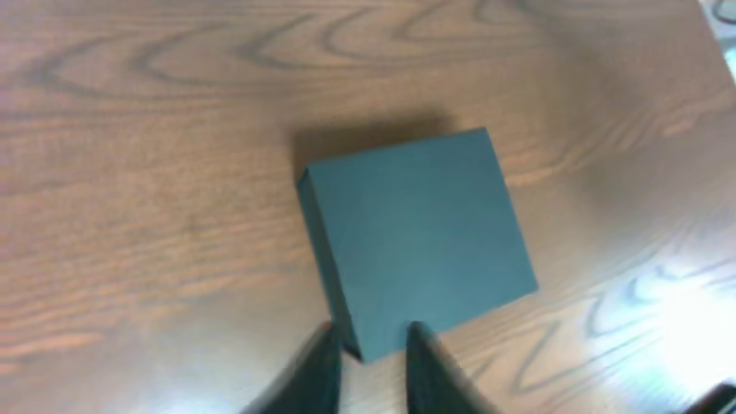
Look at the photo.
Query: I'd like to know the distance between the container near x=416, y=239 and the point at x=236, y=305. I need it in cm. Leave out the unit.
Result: 19.0
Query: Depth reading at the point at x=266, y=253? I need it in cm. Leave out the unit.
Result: 38.9
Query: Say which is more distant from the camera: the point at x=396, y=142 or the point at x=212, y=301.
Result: point at x=396, y=142
